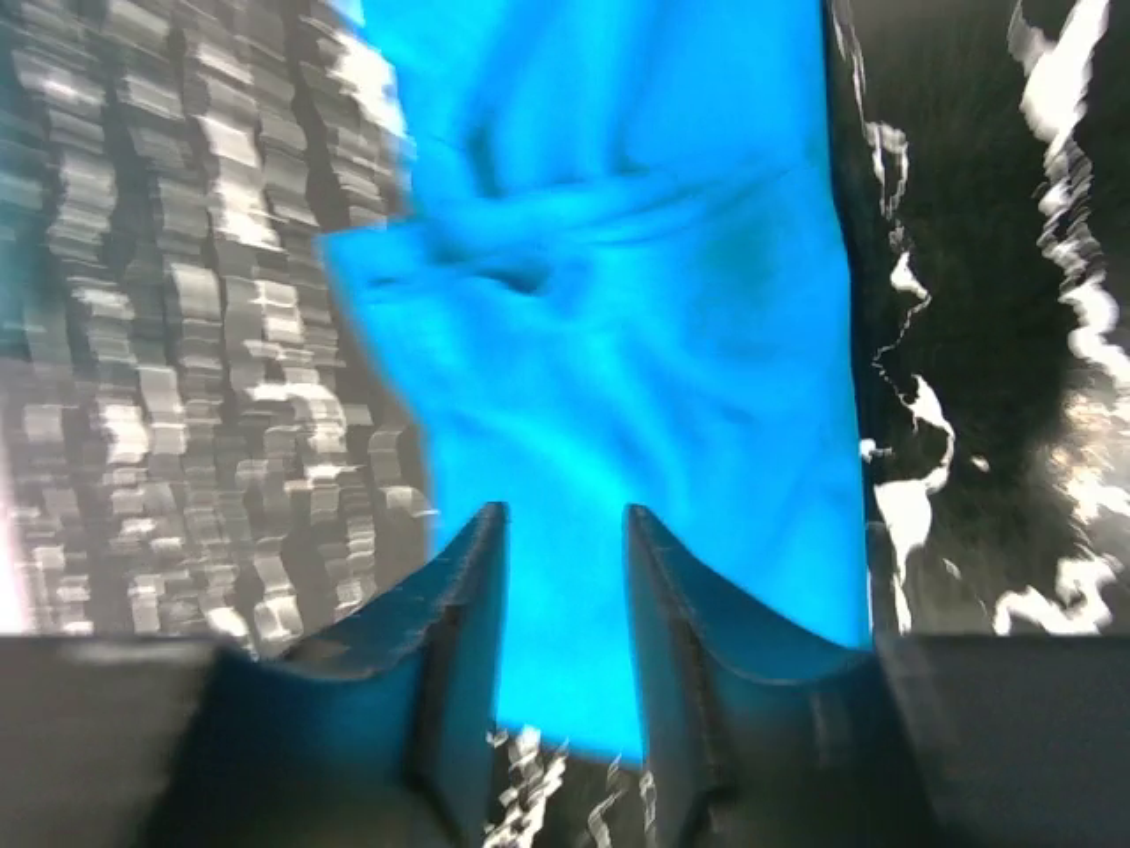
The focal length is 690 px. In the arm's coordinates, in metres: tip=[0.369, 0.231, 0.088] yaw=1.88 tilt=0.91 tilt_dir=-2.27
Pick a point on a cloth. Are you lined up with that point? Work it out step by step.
Cloth: at (606, 313)
Where the gripper would land if lowered straight down: (694, 470)
Offset right in the image: about -0.027 m
Offset up in the image: about 0.046 m
Image right, in the arm's axes = (cos(yaw), sin(yaw)) = (cos(1.88), sin(1.88)) = (-0.304, 0.953)
Image up, in the arm's axes = (-sin(yaw), cos(yaw)) = (-0.953, -0.304)
Move = offset right * image right + offset up * image up = -0.027 * (-0.304, 0.953) + 0.046 * (-0.953, -0.304) = (-0.036, -0.040) m
New position = tip + move = (0.369, 0.231) + (-0.036, -0.040) = (0.333, 0.191) m
Length of the move = sqrt((-0.036)^2 + (-0.040)^2) = 0.054 m
Lined up (within 0.02 m)? 0.054 >= 0.02, so no
